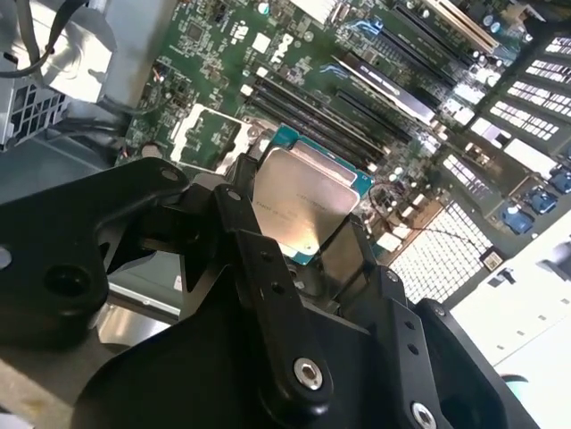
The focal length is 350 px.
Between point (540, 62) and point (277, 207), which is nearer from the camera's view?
point (277, 207)

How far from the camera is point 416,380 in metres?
0.073

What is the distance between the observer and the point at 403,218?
38.4 cm

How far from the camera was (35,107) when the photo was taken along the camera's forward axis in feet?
0.961

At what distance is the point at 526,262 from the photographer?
0.249 metres

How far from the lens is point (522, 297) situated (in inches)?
20.02

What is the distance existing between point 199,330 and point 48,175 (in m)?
0.323

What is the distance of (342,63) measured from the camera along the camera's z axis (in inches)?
10.08

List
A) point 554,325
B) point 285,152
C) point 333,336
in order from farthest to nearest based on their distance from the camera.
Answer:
1. point 554,325
2. point 285,152
3. point 333,336

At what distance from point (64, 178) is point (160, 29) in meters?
0.163

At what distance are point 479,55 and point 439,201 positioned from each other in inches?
5.46

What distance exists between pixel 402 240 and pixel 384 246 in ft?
0.069

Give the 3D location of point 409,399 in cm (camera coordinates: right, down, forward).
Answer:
(2.4, 3.6, 6.7)

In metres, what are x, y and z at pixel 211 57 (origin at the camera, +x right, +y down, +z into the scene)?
(-0.065, -0.140, 0.315)

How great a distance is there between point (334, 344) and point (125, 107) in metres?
0.347

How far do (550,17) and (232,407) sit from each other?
0.342 metres

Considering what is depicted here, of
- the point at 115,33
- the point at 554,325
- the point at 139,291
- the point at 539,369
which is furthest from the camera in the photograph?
the point at 539,369

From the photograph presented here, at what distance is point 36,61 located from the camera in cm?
21.9

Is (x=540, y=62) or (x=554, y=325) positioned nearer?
(x=540, y=62)

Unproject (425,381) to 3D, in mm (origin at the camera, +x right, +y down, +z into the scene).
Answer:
(30, 35, 74)

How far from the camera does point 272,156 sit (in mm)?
132

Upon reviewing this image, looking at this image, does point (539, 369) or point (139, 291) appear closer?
point (139, 291)

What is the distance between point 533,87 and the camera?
295 millimetres
